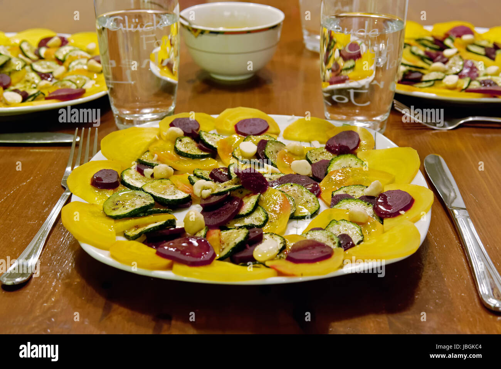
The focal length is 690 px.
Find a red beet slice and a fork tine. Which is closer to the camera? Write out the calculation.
Red beet slice: at (188, 251), depth ≈ 46.0 cm
Fork tine: at (79, 149), depth ≈ 63.4 cm
Comparison: 46.0 < 63.4
Closer: red beet slice
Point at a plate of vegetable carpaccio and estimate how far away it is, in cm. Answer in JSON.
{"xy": [249, 200], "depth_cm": 52.8}
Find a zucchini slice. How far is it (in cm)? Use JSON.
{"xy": [148, 228], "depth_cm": 48.7}
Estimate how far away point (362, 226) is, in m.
0.51
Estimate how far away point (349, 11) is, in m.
0.66
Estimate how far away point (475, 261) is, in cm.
50.2
